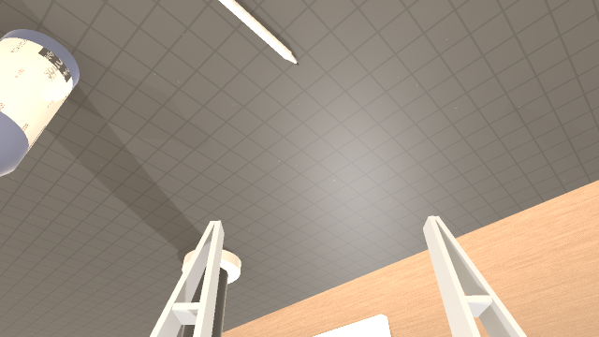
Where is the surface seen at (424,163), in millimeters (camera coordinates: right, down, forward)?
(146, -6, 413)

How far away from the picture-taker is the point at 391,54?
12.24 inches

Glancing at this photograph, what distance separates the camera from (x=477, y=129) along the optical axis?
37.7 cm

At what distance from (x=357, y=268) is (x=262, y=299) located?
20.5 cm

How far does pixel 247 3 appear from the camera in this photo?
0.906ft

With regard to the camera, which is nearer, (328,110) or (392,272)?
(328,110)

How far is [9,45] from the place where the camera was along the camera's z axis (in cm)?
26.9

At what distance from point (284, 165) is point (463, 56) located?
212mm

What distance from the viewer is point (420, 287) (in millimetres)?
2444

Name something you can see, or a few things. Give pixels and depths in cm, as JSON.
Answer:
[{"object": "pen", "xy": [258, 29], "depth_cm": 28.4}]

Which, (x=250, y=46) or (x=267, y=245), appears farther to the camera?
(x=267, y=245)

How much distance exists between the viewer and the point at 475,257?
2.15 metres

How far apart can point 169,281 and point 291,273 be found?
213 millimetres

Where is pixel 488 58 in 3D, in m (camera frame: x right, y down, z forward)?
(0.168, -0.098, 0.316)

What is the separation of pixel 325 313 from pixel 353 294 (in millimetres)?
378

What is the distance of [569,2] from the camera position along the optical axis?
0.922 ft

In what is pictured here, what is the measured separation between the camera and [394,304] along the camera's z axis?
2.65 meters

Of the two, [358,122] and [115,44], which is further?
[358,122]
